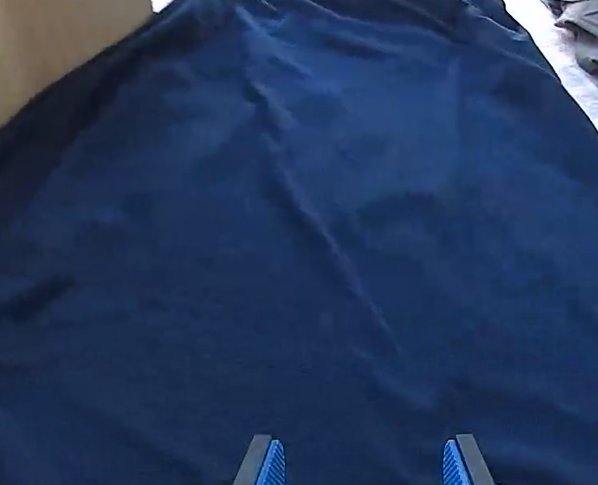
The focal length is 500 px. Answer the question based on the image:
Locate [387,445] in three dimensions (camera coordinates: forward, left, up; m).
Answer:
(0.224, -0.042, -0.098)

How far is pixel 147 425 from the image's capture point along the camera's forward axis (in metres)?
0.233

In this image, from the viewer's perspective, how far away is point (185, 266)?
27.3 centimetres

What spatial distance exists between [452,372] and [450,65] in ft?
0.806

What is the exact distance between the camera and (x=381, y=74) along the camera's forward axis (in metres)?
0.358

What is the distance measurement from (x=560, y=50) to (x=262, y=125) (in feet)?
0.960

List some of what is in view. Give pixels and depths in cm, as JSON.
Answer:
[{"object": "navy shirt", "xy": [291, 222], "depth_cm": 28.9}]

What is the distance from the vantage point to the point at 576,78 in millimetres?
380

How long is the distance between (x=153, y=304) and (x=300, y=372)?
87 millimetres

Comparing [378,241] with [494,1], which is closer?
[378,241]

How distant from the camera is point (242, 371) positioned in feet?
0.796

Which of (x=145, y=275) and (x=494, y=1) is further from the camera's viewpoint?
(x=494, y=1)

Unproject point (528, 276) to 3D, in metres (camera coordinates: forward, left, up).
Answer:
(0.276, -0.137, -0.018)

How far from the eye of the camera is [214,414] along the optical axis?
230 millimetres

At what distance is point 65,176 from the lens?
0.308 m

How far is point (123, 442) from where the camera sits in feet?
0.754

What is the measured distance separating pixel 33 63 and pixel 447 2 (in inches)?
13.24

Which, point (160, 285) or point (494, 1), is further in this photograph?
point (494, 1)
